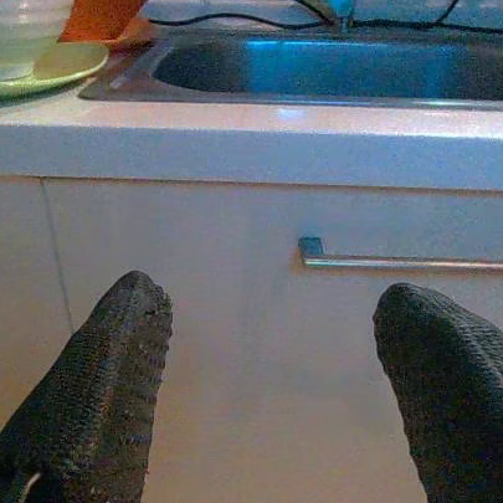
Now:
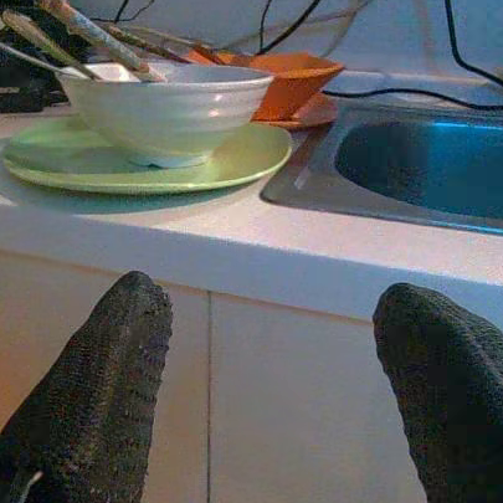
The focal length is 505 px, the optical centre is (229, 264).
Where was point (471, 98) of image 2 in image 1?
[281, 19]
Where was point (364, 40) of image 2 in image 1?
out of view
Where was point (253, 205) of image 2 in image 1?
[73, 102]
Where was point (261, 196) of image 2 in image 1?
[80, 96]
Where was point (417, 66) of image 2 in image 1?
out of view
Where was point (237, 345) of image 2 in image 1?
[75, 229]
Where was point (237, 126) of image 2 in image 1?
[51, 35]
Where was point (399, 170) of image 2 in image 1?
[225, 88]
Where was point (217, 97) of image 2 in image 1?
[21, 3]
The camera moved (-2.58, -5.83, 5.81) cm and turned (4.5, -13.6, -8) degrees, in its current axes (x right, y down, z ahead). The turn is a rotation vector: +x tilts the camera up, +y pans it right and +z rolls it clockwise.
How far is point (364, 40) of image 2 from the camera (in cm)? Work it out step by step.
In image 1: out of view, so can't triangulate
Estimated depth: about 69.3 cm
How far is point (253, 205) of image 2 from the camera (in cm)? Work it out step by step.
In image 1: (73, 102)
Lens distortion: small
With the camera's turn undone = (73, 102) rotated by (-4.5, 13.6, 8) degrees = (219, 139)
Disparity in y = 139 - 205 = -66 px
Pixels from centre = 139 - 264 = -125 px
Depth = (focal length * move down - pixels from centre * move ahead) / disparity = (505 * (-5.83) - (-125) * 5.81) / (-66) = (-2944.15 - (-726.25)) / (-66) = -2217.9 / (-66) = 33.6 cm
